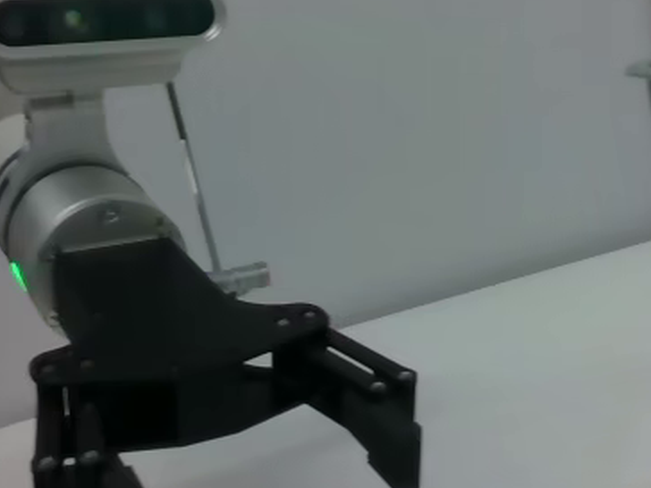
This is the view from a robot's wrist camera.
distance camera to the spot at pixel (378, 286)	86.8 centimeters
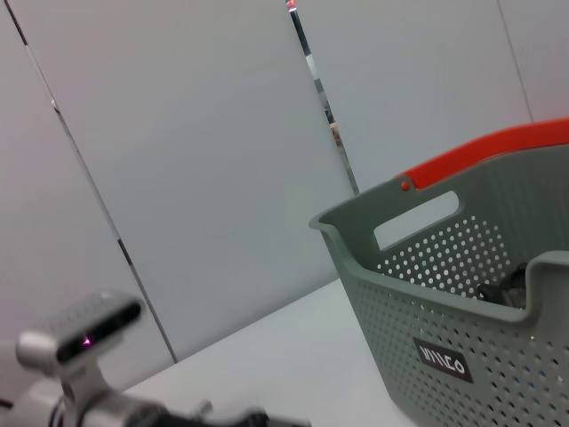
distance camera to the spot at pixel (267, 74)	87.4 centimeters
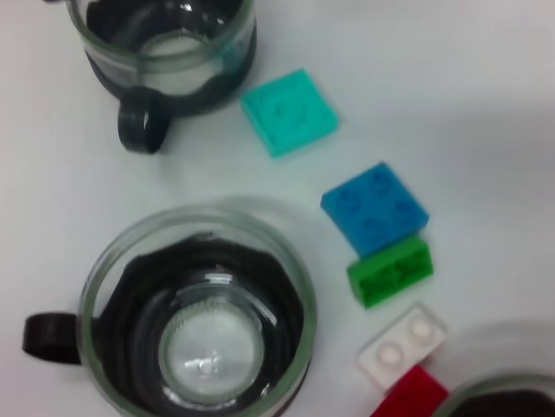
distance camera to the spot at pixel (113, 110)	29.3 centimeters
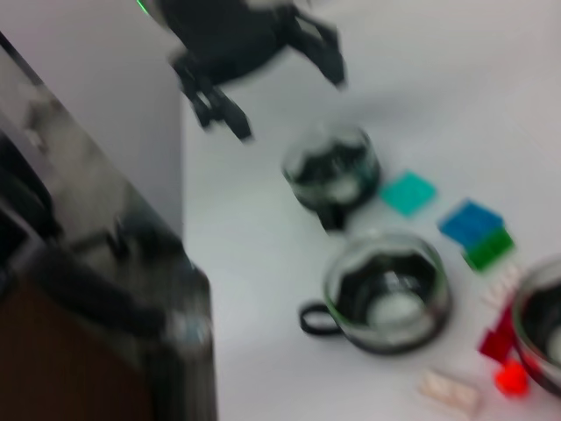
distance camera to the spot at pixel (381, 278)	37.7 centimeters
